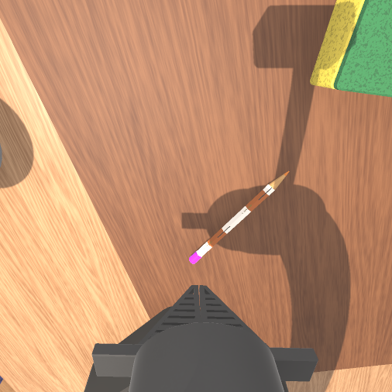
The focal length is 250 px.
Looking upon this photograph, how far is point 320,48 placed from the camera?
6.81 inches

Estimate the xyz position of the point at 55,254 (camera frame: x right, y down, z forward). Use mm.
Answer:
(-143, 60, 249)

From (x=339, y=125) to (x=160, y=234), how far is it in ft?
0.565

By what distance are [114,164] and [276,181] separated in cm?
13.4

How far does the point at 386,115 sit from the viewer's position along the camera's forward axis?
0.638 feet

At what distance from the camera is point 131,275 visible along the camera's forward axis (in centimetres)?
26.3

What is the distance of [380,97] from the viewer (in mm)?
188

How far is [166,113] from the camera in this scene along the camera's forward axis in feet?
0.618

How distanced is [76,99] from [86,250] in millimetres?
144

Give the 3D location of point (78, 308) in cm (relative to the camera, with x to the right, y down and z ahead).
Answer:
(-13.9, 13.3, 28.7)

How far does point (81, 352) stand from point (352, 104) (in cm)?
40.8

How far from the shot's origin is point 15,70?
17.2cm

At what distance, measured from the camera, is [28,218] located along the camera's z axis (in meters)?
0.228

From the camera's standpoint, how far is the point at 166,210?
228 millimetres

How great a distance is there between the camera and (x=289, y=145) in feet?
0.665

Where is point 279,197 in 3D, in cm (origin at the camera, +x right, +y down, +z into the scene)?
(7.1, 0.2, 22.4)
